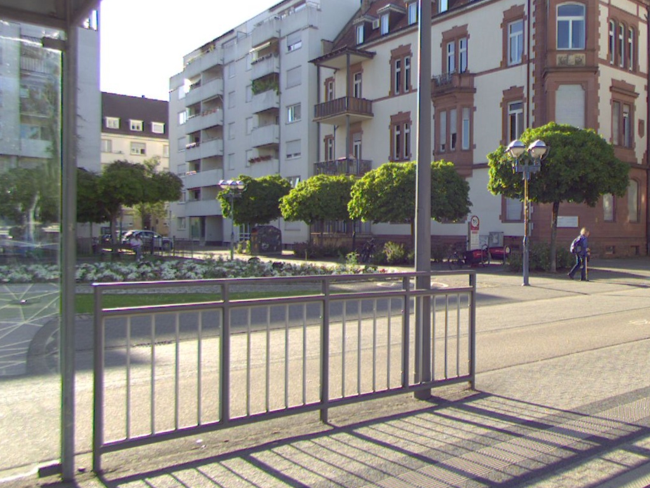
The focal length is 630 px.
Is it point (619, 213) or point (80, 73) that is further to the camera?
point (619, 213)

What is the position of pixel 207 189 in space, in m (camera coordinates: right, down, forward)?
(-11.37, -5.24, 65.15)

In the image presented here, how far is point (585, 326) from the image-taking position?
828cm

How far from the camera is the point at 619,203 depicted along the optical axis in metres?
30.5

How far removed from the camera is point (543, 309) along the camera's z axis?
11118mm

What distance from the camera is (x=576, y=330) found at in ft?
26.4

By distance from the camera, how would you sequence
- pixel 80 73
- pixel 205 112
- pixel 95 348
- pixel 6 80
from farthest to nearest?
1. pixel 205 112
2. pixel 6 80
3. pixel 95 348
4. pixel 80 73

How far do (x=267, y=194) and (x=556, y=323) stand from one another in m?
33.1

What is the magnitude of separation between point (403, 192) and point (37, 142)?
3260cm

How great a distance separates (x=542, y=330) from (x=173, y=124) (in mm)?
68605

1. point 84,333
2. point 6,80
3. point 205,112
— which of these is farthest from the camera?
point 205,112

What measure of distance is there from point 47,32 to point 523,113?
30.1m

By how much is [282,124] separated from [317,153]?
497cm

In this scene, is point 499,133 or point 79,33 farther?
point 499,133

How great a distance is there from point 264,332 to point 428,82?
18.7ft

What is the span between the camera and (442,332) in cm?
842

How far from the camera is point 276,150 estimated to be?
56240 millimetres

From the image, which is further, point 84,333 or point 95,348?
point 84,333

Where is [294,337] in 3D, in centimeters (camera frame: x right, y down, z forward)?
(-39, 121, 874)

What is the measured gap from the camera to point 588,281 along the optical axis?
1700 centimetres

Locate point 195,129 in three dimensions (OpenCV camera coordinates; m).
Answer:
(-13.30, -11.50, 68.54)

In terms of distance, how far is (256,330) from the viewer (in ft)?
33.3

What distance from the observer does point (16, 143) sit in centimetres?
4741
